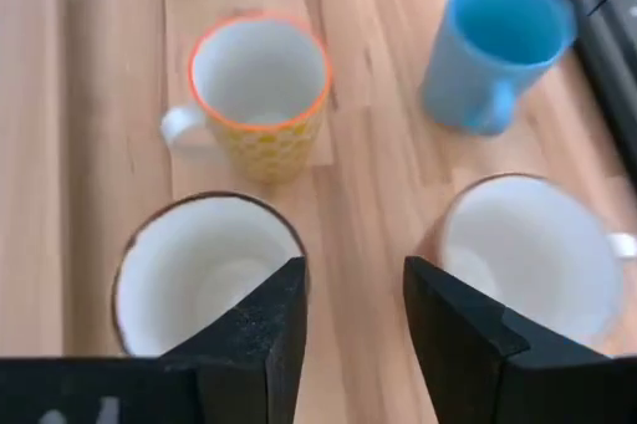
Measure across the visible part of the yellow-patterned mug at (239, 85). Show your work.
True span ≈ 8.7 cm
Edge pixels: (188, 65), (321, 118)
Span in the image = sqrt((321 - 188)^2 + (118 - 65)^2) = 143 px
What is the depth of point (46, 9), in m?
0.328
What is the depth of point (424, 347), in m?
0.090
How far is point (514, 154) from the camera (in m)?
0.356
